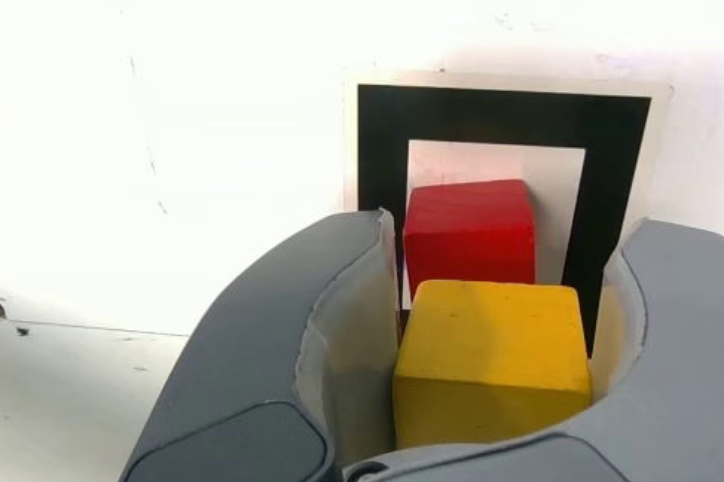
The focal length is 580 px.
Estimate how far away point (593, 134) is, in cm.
19.4
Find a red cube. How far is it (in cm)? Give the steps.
Location: (472, 231)
Edge pixels: (404, 243), (536, 228)
Size in pixels = √((536 − 404)² + (243 − 228)²) = 133 px
Real size ≈ 4.0 cm
Depth = focal length × real size ÷ size in pixels = 580 × 4.0 ÷ 133 = 17.4 cm
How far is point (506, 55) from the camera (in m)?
0.185
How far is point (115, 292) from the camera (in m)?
0.245
